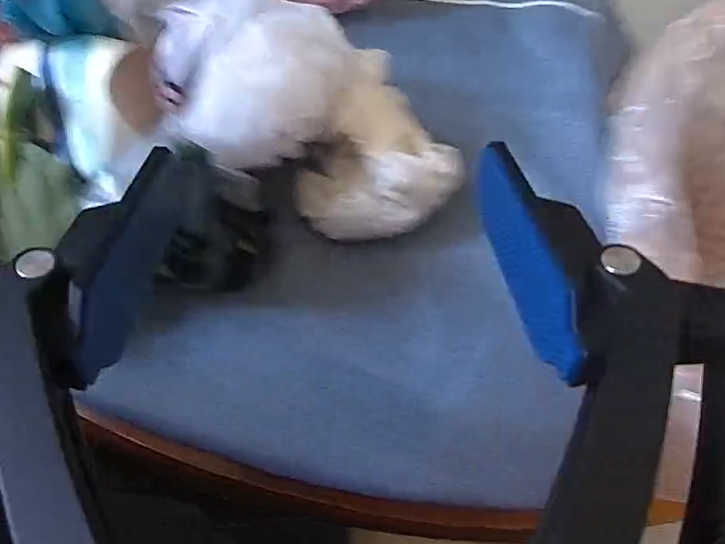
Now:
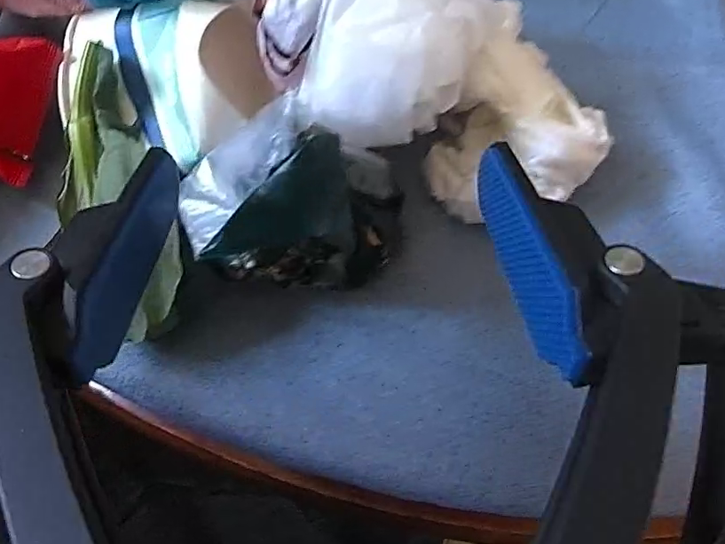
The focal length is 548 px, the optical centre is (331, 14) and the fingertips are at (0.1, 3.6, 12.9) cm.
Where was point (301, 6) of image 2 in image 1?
[189, 48]
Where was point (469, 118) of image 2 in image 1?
[336, 148]
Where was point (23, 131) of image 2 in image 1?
out of view
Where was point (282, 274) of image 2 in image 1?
[173, 276]
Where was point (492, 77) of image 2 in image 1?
[349, 114]
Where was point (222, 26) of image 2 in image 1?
[129, 62]
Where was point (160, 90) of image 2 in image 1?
[72, 113]
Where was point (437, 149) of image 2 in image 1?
[302, 173]
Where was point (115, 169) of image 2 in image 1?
[36, 179]
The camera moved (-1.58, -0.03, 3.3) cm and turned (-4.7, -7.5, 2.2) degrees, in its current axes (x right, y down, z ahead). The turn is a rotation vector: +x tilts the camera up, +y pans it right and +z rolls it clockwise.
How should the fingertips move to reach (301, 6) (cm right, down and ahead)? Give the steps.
In image 1: (189, 48)
Lens distortion: too large to triangulate
Depth ≈ 15.9 cm
Right of the camera = (x - centre x) · depth / focal length = (301 - 331) · 15.9 / 548 = -0.9 cm
Down from the camera = (y - centre y) · depth / focal length = (6 - 14) · 15.9 / 548 = -0.2 cm
From the fingertips = (right, down, depth) - fingertips = (-0.9, -0.2, 15.9) - (0.1, 3.6, 12.9) = (-1.0, -3.8, 3.0) cm
Is that point where the fingertips would close? no
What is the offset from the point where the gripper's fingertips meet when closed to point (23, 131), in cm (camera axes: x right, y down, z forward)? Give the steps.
In image 1: out of view, so can't triangulate
Depth ≈ 20.5 cm
Right of the camera ≈ -13.2 cm
Down from the camera ≈ 5.0 cm
From the fingertips = (right, down, depth) - fingertips = (-13.2, 5.0, 20.5) - (0.1, 3.6, 12.9) = (-13.3, 1.4, 7.6) cm
Is that point where the fingertips would close? no
